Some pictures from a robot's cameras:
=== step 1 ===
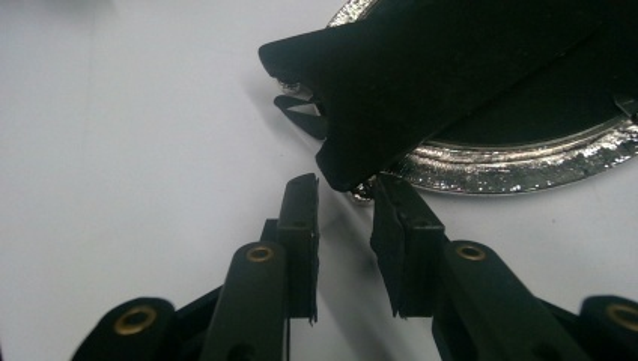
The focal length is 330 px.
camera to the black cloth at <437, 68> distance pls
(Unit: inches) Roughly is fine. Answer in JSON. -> {"estimate_in": 5}
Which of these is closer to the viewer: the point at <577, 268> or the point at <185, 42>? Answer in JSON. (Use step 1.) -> {"estimate": "point at <577, 268>"}
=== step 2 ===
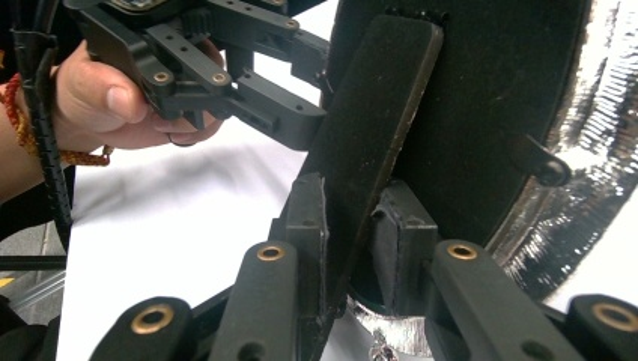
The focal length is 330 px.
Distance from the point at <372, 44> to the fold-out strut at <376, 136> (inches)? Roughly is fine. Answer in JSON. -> {"estimate_in": 1}
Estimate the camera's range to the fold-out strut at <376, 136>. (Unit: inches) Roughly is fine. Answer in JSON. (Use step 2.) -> {"estimate_in": 4}
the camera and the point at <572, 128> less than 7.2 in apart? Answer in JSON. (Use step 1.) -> {"estimate": true}
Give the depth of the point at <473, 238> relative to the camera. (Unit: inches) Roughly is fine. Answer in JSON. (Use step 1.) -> {"estimate_in": 4}
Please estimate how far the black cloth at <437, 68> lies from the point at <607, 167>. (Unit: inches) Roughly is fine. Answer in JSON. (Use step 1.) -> {"estimate_in": 3}
